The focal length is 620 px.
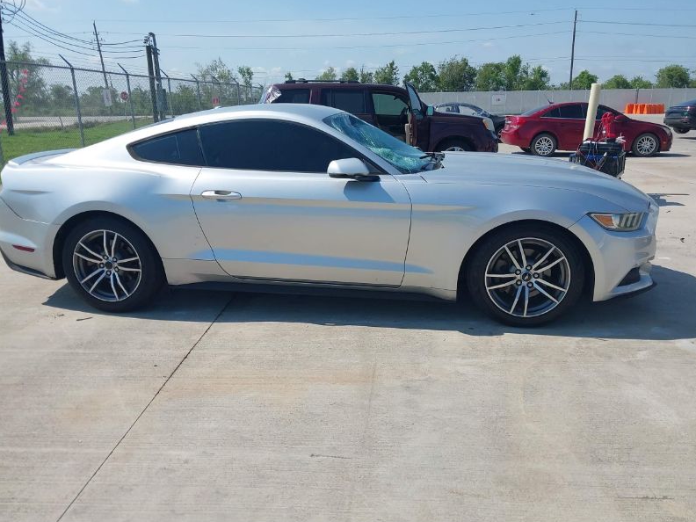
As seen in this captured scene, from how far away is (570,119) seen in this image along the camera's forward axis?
1635 centimetres

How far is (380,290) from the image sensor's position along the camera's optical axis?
14.7 feet

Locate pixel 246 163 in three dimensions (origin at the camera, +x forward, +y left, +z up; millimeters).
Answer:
(4583, 748, 722)

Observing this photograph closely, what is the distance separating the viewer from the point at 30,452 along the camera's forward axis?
3.04m

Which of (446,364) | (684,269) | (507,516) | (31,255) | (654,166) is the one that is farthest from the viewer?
(654,166)

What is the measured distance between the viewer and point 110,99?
1661cm

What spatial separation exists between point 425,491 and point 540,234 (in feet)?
7.00

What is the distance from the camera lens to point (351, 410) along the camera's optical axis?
11.0 feet

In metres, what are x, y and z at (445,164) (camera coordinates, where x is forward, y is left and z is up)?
(4.86, -0.76, 0.75)

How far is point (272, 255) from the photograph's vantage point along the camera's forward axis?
4499mm

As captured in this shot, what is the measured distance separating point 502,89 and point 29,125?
64.3 meters

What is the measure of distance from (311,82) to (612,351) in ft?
26.3

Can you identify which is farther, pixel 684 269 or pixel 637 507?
pixel 684 269

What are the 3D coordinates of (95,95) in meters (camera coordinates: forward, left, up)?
(16.92, 6.89, 4.52)

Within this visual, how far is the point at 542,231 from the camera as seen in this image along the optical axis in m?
4.21

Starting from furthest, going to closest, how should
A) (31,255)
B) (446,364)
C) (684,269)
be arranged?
1. (684,269)
2. (31,255)
3. (446,364)

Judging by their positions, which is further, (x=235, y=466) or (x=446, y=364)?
(x=446, y=364)

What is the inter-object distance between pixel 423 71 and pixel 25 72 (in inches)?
2468

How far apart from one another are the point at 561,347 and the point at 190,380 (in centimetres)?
237

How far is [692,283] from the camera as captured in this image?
538 centimetres

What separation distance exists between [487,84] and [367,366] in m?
75.5

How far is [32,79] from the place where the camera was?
1584 cm

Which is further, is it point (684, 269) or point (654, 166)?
point (654, 166)
